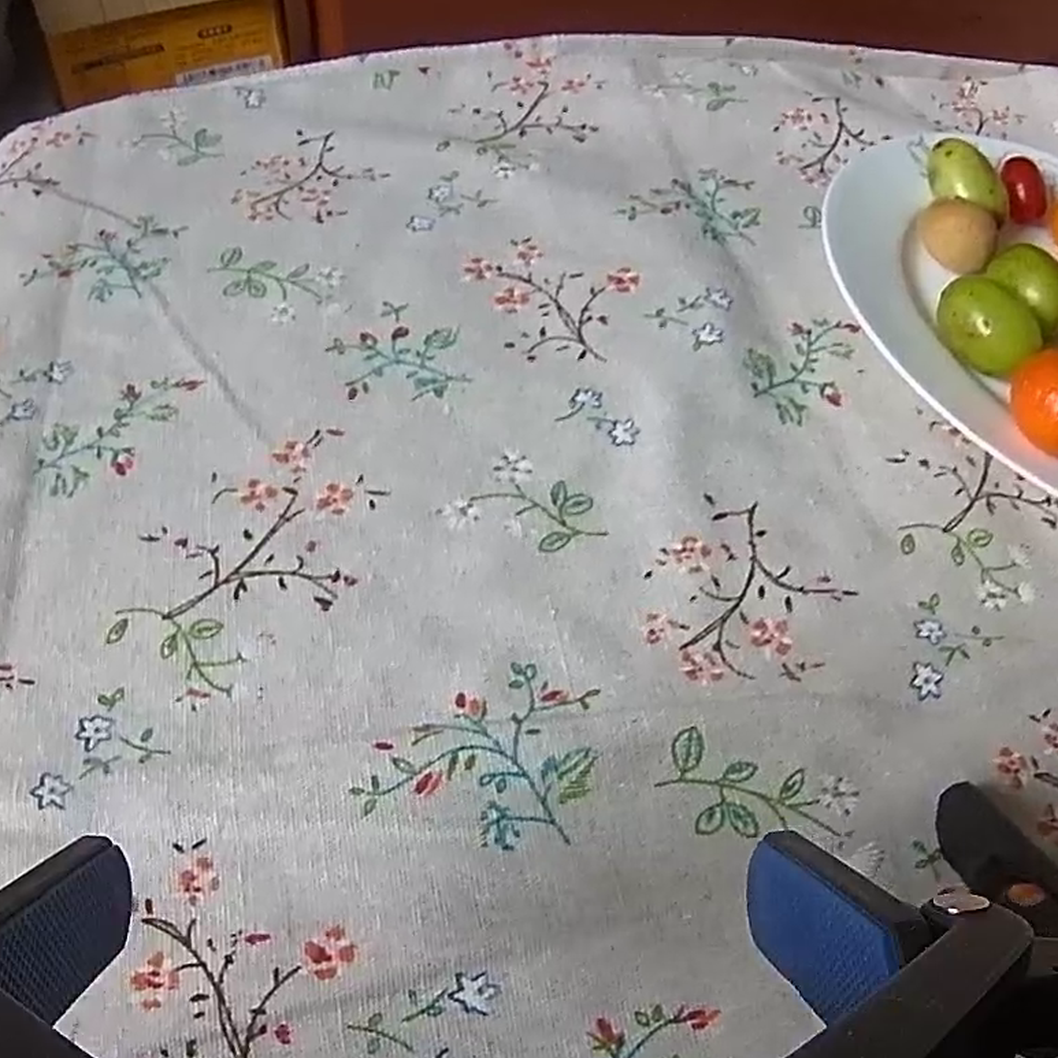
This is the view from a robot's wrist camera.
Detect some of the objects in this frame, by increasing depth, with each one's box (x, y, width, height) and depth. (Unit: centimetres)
green fruit: [935, 275, 108, 103]; 26.1 cm
green fruit: [914, 198, 84, 76]; 28.9 cm
green fruit: [927, 138, 80, 84]; 30.1 cm
red cherry tomato: [999, 156, 49, 68]; 31.3 cm

